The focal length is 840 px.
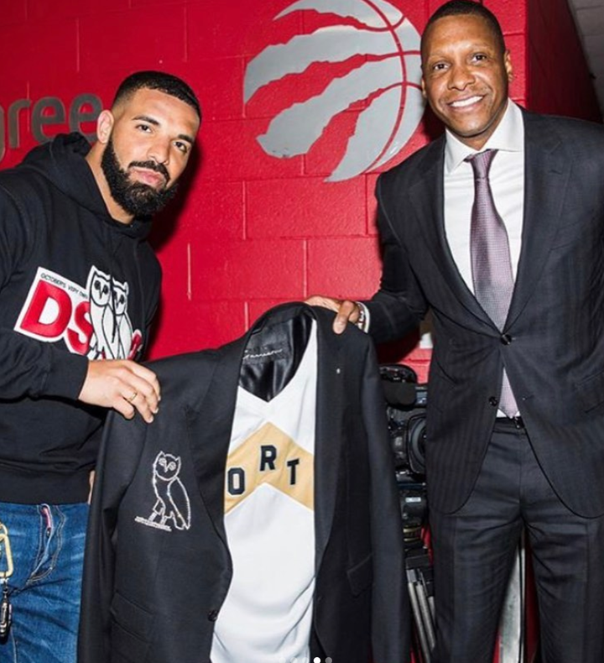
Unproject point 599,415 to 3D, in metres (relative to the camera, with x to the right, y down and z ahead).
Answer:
(0.68, 0.19, 1.93)

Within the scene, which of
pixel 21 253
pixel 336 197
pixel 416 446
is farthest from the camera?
pixel 336 197

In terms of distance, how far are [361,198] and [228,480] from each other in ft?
4.43

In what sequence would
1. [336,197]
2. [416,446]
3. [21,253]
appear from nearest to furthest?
[21,253] < [416,446] < [336,197]

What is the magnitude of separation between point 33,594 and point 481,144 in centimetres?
148

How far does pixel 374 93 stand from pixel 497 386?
1278 millimetres

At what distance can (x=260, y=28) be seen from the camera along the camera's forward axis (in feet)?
9.56

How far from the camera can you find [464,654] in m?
2.05

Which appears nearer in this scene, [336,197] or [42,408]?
[42,408]

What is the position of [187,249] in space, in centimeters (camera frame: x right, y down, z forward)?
(-41, -29, 303)

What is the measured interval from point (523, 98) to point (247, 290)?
3.64 feet

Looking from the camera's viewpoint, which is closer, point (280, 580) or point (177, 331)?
point (280, 580)

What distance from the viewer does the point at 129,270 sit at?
210 centimetres

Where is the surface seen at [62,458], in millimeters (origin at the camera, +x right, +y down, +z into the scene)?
(-532, 282, 1870)

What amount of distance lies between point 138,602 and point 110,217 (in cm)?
89

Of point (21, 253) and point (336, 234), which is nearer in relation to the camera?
point (21, 253)

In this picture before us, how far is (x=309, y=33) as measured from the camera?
2.87m

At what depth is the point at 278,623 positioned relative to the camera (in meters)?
1.80

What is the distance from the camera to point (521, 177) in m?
1.98

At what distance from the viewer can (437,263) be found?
2037 millimetres

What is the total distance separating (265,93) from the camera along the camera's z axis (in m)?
2.91

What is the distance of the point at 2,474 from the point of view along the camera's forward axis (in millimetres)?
1811

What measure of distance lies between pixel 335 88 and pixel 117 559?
1760 millimetres
